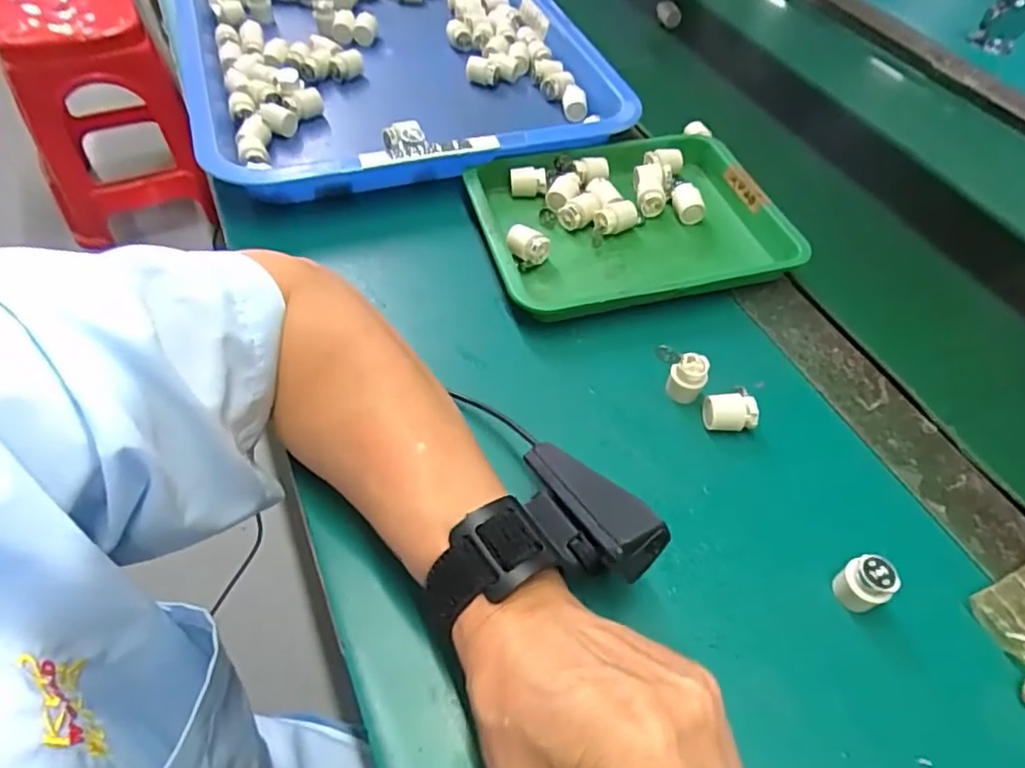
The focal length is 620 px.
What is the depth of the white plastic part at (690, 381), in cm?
36.3
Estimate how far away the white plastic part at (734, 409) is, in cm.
35.7
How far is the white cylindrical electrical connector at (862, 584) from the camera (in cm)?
29.6
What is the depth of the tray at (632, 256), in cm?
45.0
